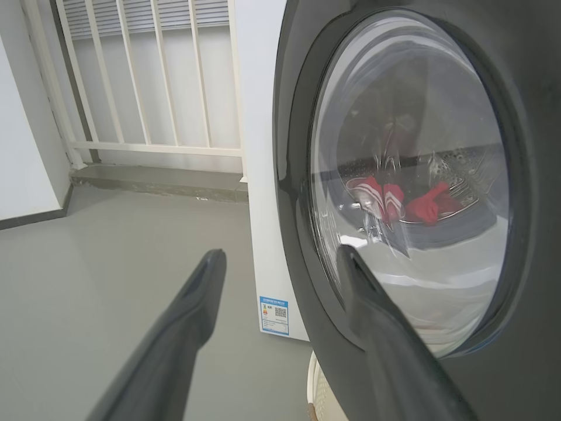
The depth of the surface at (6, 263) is 37.6 inches.
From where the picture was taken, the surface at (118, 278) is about 34.3 inches away.
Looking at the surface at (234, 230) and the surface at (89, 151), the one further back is the surface at (89, 151).
